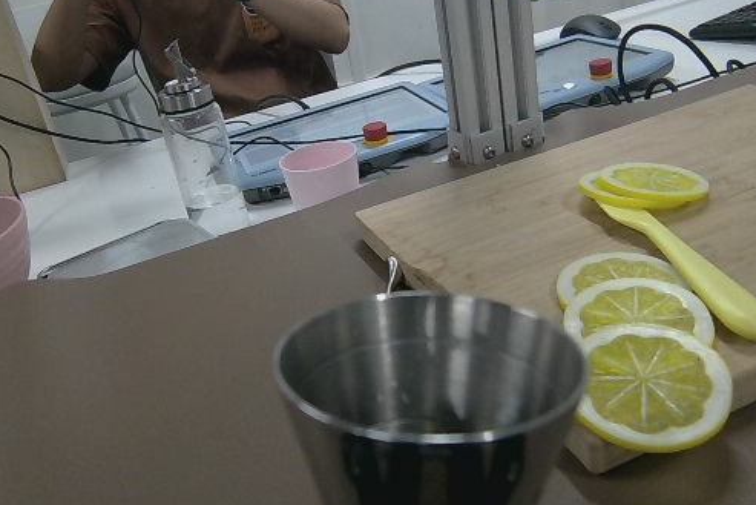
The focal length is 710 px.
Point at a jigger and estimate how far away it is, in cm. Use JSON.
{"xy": [430, 401], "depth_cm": 19.4}
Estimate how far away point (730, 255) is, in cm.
33.5
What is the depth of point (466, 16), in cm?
48.5
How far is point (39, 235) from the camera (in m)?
0.850
